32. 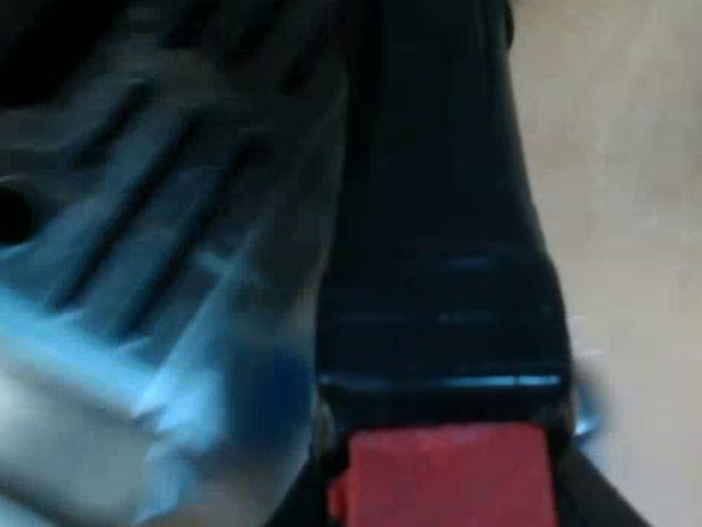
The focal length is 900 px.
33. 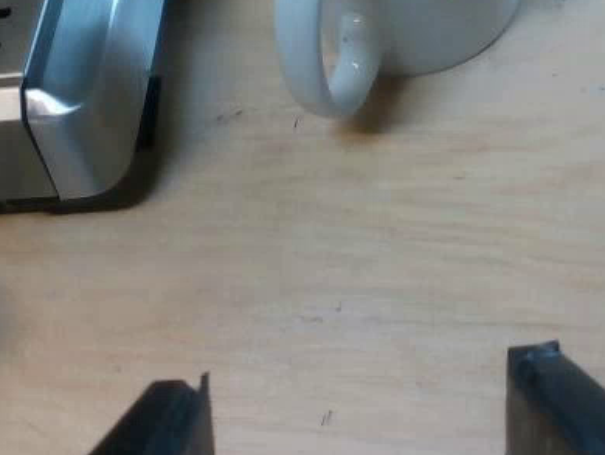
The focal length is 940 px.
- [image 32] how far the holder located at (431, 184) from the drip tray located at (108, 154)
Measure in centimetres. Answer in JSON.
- {"result_cm": 13.6}
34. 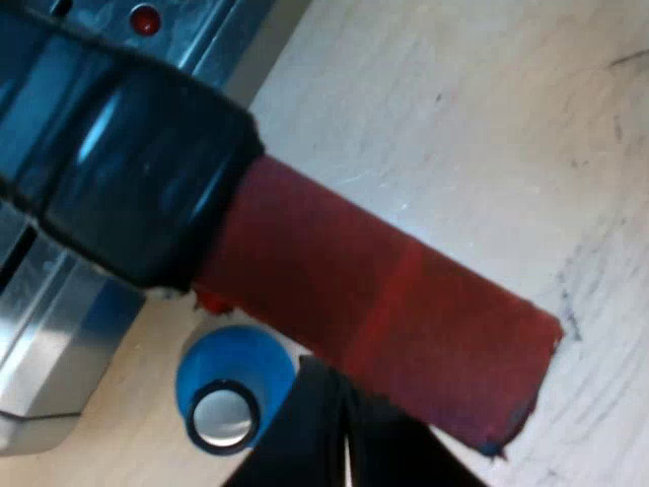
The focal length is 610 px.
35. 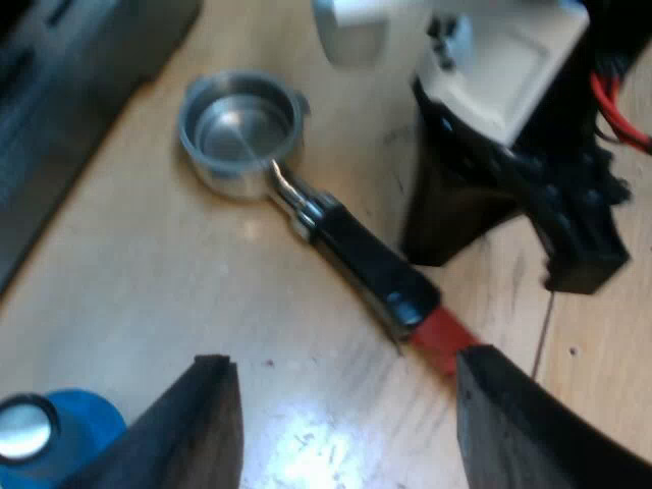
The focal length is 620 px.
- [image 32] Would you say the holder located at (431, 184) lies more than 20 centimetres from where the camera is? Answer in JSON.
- {"result": false}
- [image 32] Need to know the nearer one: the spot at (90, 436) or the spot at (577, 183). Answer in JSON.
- {"result": "spot at (90, 436)"}
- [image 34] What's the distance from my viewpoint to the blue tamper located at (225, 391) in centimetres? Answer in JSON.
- {"result_cm": 19.8}
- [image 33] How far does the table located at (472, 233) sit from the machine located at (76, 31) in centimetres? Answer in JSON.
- {"result_cm": 15.4}
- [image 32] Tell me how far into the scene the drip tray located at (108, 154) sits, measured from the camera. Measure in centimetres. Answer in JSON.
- {"result_cm": 22.5}
